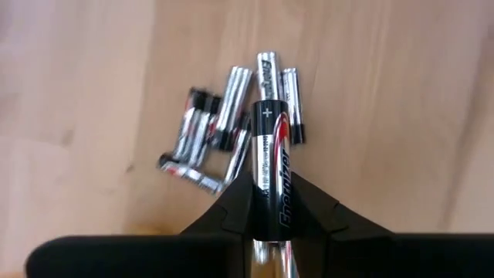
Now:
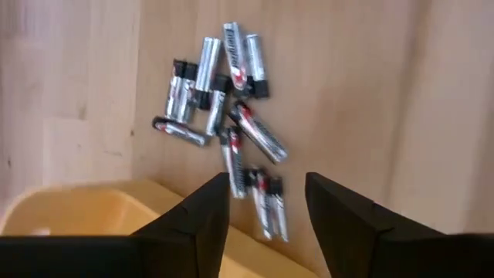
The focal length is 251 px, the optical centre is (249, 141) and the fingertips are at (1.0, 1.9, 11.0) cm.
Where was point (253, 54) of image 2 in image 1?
[290, 92]
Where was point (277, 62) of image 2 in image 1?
[316, 102]
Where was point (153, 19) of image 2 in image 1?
[169, 38]
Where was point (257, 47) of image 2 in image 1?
[295, 84]
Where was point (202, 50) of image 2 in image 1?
[228, 82]
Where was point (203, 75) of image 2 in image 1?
[227, 111]
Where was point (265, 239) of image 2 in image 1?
out of view
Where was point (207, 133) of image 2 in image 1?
[225, 180]
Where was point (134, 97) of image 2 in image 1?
[137, 127]
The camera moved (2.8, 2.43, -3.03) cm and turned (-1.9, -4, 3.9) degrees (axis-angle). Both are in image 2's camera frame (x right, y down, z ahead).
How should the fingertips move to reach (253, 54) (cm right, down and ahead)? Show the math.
Match in image 1: (290, 92)
Lens distortion: small
Without the rotation = (290, 92) rotated by (1.9, 4, -3.9) degrees = (305, 79)
Disparity in x = 305 - 253 = 52 px
Pixels from centre = 305 - 249 = 56 px
Depth = (focal length * move right - pixels from centre * move ahead) / disparity = (251 * 2.8 - 56 * (-3.03)) / 52 = (702.8 - (-169.68)) / 52 = 872.48 / 52 = 16.8 cm
Right of the camera = (x - centre x) * depth / focal length = (253 - 249) * 16.8 / 251 = 0.3 cm
Down from the camera = (y - centre y) * depth / focal length = (54 - 141) * 16.8 / 251 = -5.8 cm
Offset = (right, down, depth) - fingertips = (0.3, -5.8, 16.8) - (1.0, 1.9, 11.0) = (-0.7, -7.7, 5.8) cm
Would closing now pinch that exact spot? no
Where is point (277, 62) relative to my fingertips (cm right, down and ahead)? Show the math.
Match in image 1: (316, 102)
Lens distortion: small
Without the rotation = (316, 102) rotated by (1.9, 4, -3.9) degrees = (332, 87)
Disparity in x = 332 - 277 = 55 px
Pixels from centre = 332 - 249 = 83 px
Depth = (focal length * move right - pixels from centre * move ahead) / disparity = (251 * 2.8 - 83 * (-3.03)) / 55 = (702.8 - (-251.49)) / 55 = 954.29 / 55 = 17.4 cm
Right of the camera = (x - centre x) * depth / focal length = (277 - 249) * 17.4 / 251 = 1.9 cm
Down from the camera = (y - centre y) * depth / focal length = (62 - 141) * 17.4 / 251 = -5.5 cm
Offset = (right, down, depth) - fingertips = (1.9, -5.5, 17.4) - (1.0, 1.9, 11.0) = (0.9, -7.4, 6.4) cm
Would closing now pinch that exact spot? no
